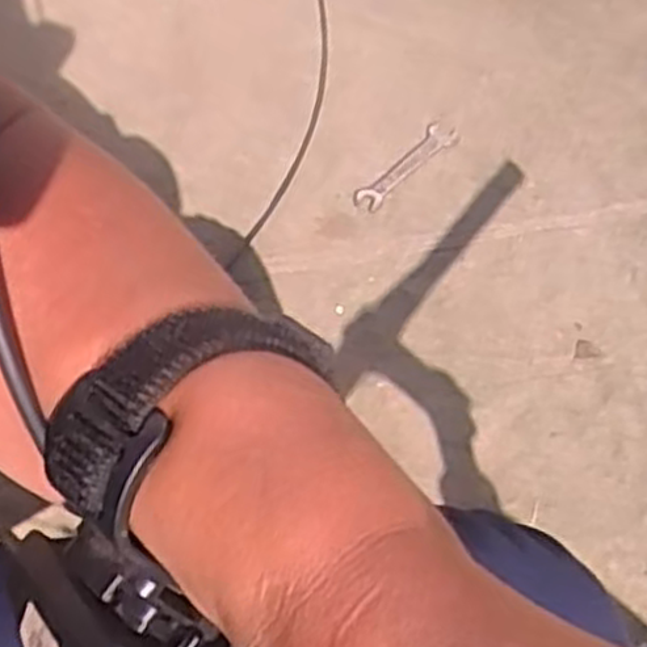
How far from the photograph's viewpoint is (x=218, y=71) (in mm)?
1156

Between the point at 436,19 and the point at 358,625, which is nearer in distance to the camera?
the point at 358,625

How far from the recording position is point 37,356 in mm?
239

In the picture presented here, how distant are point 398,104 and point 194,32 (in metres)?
0.283

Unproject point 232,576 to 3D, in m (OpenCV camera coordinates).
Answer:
(-0.018, 0.050, 0.181)

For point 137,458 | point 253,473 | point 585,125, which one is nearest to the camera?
point 253,473

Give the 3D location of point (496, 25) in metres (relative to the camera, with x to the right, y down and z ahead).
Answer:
(0.207, -0.356, 1.147)

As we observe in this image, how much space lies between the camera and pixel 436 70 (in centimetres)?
114.3

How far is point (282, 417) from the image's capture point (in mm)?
201

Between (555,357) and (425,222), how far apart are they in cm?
20.4

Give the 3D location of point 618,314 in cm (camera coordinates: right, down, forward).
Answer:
(29.1, -0.8, 92.7)

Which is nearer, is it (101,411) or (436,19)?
(101,411)

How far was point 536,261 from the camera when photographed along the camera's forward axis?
3.174 feet

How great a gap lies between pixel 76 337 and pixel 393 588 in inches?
4.40

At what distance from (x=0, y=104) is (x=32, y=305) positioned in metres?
0.077

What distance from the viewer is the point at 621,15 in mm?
1140

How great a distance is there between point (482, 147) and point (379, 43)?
0.215 meters

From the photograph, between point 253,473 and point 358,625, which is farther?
point 253,473

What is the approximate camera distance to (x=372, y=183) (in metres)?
1.033

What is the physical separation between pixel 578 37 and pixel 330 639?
3.578 feet

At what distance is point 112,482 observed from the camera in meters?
0.210

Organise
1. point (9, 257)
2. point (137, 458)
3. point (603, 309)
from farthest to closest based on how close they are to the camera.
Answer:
point (603, 309) > point (9, 257) > point (137, 458)

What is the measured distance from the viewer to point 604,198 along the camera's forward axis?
1001mm
